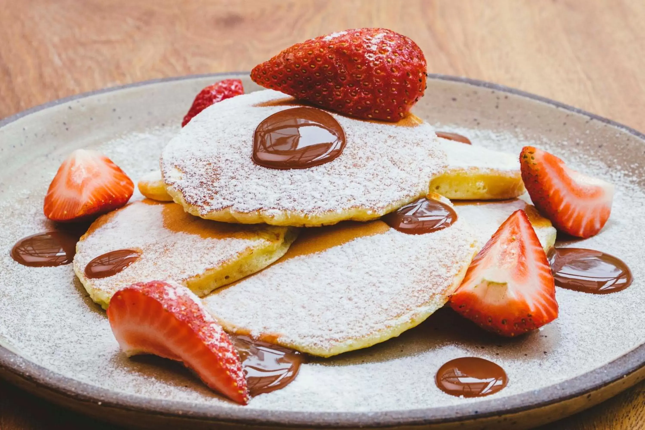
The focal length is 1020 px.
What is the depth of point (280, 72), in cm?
28.6
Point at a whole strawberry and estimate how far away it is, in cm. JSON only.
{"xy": [351, 73], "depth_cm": 28.1}
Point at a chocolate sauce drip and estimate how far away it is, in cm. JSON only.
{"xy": [297, 139], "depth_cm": 27.0}
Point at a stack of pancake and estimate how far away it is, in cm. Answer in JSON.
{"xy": [309, 228], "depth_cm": 27.3}
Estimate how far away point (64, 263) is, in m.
0.281
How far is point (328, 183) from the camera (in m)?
0.265
